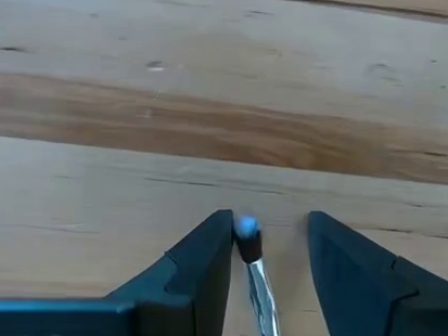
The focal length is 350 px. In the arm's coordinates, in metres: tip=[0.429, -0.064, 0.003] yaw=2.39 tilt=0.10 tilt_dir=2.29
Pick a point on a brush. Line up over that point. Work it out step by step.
Brush: at (247, 230)
Going straight down, the gripper lands at: (274, 229)
Gap right in the picture ≈ -0.009 m
Gap up in the picture ≈ 0.002 m
Picture right, in the arm's axes = (cos(yaw), sin(yaw)) = (cos(2.39), sin(2.39)) = (-0.731, 0.683)
Picture up, in the arm's axes = (-sin(yaw), cos(yaw)) = (-0.683, -0.731)
Move = gap right × picture right + gap up × picture up = -0.009 × (-0.731, 0.683) + 0.002 × (-0.683, -0.731) = (0.005, -0.008) m
Goal = tip + move = (0.429, -0.064) + (0.005, -0.008) = (0.434, -0.072) m
Length of the move = √(0.005² + (-0.008)²) = 0.009 m
Lined up already (within 0.02 m)? 0.009 < 0.02, so yes
